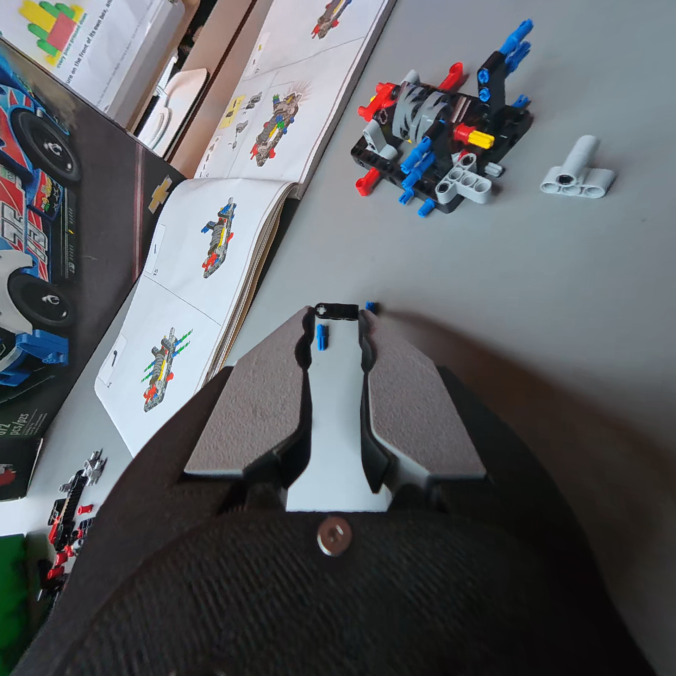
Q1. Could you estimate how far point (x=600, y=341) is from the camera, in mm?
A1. About 106 mm.

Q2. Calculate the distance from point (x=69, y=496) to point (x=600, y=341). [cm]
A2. About 42.0 cm apart.

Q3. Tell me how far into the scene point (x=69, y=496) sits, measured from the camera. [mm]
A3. That's 272 mm.

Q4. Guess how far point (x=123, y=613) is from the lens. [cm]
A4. Roughly 4.1 cm from the viewpoint.

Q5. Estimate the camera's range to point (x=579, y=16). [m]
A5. I'd say 0.143 m.

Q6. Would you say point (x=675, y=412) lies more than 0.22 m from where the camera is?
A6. No.

